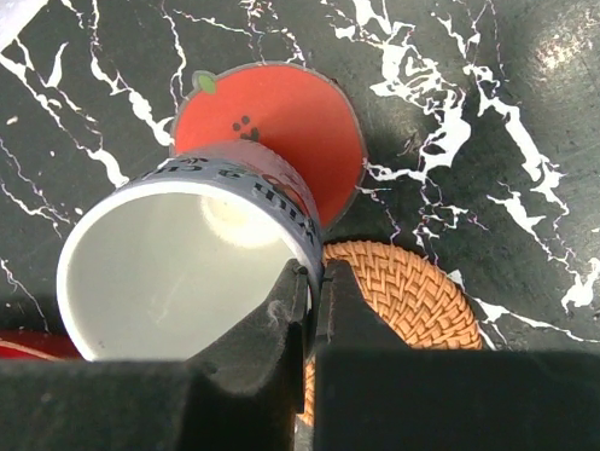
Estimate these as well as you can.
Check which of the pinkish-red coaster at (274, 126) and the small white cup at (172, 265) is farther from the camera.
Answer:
The pinkish-red coaster
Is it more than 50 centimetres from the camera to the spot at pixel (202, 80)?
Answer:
No
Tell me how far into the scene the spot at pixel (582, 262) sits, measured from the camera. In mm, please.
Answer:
191 millimetres
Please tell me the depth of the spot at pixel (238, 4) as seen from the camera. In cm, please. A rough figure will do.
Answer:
21 centimetres
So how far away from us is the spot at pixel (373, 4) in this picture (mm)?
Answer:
193 millimetres
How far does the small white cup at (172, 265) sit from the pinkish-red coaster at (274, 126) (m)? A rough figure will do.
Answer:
0.08 metres
